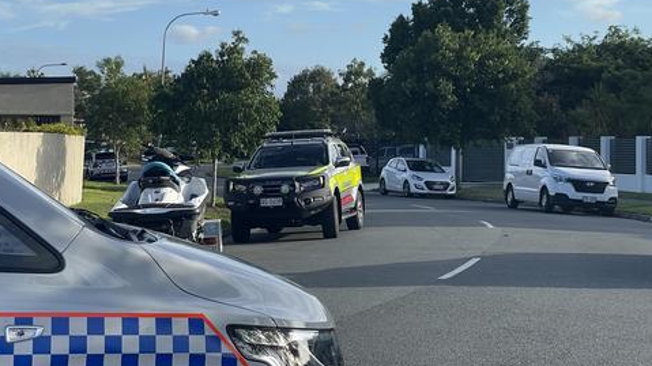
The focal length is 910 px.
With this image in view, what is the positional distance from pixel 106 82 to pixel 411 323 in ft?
113

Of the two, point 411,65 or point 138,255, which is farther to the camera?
point 411,65

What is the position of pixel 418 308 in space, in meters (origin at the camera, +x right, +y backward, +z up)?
(0.96, -9.57, -1.30)

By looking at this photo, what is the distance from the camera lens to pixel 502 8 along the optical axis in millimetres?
52129

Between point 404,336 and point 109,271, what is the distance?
5.63 m

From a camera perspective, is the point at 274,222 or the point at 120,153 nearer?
the point at 274,222

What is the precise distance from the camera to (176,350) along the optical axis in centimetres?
280

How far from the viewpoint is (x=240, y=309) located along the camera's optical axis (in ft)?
9.69

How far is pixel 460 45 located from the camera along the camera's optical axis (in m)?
36.7

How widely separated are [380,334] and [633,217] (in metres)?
18.9

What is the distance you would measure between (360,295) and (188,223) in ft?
7.80

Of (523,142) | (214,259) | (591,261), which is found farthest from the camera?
(523,142)

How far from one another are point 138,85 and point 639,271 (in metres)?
30.7

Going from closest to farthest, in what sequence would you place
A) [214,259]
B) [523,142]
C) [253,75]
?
[214,259], [253,75], [523,142]

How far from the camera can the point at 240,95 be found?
2356 centimetres

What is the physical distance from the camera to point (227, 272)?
314 cm

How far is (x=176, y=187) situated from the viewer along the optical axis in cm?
1164

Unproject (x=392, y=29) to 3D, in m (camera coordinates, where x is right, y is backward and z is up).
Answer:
(3.91, -53.48, 9.02)

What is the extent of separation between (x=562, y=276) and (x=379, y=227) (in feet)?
25.5

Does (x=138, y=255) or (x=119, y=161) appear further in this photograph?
(x=119, y=161)

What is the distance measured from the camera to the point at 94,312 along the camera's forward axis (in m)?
2.73

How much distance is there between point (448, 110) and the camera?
35910 millimetres

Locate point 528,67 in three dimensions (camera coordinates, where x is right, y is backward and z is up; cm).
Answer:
(810, -3678, 463)
